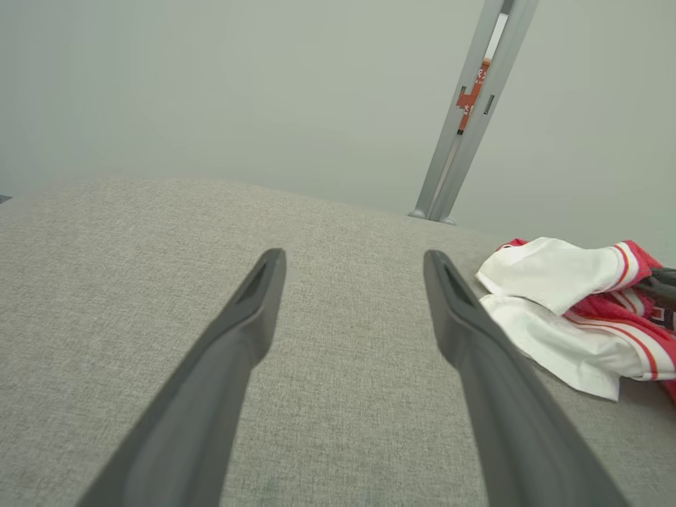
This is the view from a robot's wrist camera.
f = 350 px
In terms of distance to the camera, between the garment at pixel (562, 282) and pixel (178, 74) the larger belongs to pixel (178, 74).
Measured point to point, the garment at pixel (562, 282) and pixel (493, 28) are 51.6 cm apart.
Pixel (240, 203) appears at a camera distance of 38.3 cm.
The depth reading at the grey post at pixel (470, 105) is 64.1 cm.
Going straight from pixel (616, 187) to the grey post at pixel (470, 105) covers 37.3 cm.
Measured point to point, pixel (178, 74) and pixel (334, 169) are 34.8 cm apart.
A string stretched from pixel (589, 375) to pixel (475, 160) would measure 53.2 cm.
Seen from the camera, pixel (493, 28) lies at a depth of 56.9 cm.
